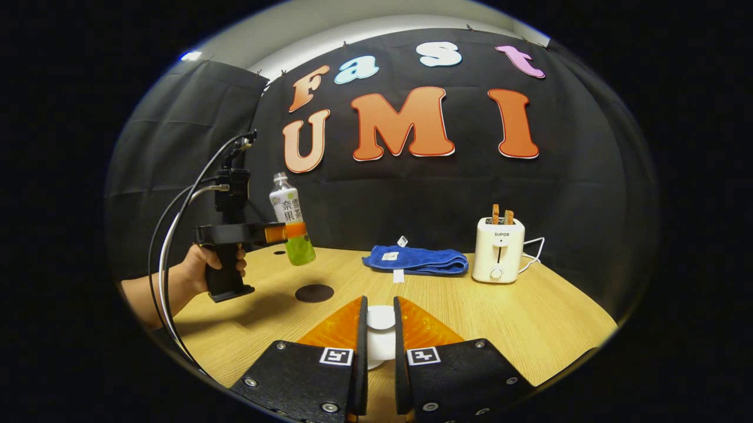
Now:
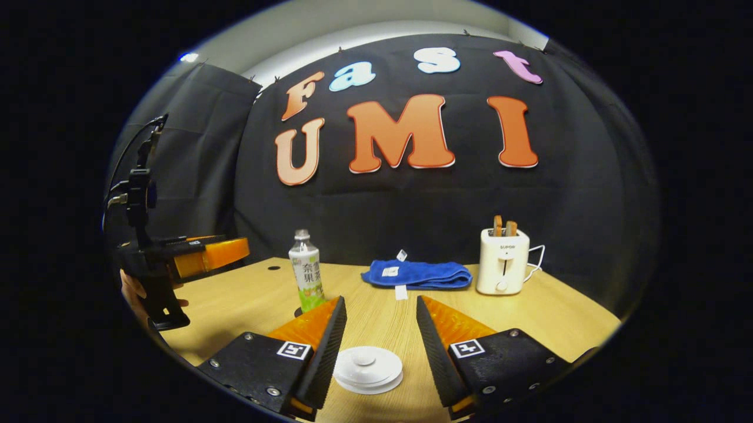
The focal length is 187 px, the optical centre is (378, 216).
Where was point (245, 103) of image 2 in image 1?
[253, 96]
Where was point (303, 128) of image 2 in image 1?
[310, 119]
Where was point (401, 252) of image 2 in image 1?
[402, 239]
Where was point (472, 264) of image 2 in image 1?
[471, 252]
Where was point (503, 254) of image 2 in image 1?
[497, 241]
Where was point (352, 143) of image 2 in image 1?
[356, 133]
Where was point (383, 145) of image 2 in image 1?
[385, 135]
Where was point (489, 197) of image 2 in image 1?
[489, 187]
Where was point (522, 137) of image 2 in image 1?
[523, 129]
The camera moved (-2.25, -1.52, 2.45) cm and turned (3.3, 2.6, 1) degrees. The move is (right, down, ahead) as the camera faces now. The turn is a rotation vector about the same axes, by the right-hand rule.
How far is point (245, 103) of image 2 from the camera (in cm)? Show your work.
Same point in image 1: (253, 96)
Lens distortion: too large to triangulate
Estimated depth ≈ 84.9 cm
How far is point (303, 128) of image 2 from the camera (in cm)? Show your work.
Same point in image 1: (310, 119)
Lens distortion: too large to triangulate
Estimated depth ≈ 71.0 cm
